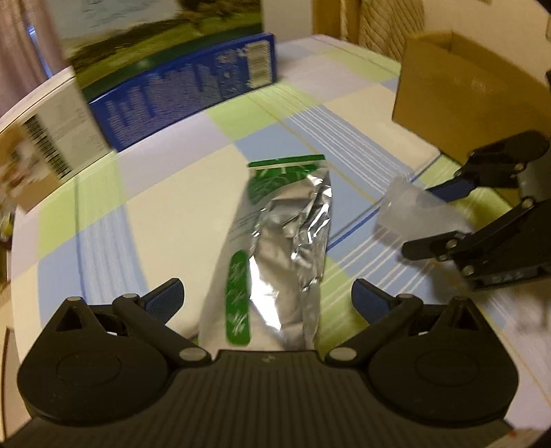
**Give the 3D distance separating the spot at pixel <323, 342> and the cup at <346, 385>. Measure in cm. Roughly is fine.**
I'd need a view that shows the cup, and this one doesn't.

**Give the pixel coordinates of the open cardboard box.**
<448, 86>

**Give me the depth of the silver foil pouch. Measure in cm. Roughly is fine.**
It's about 17 cm away.

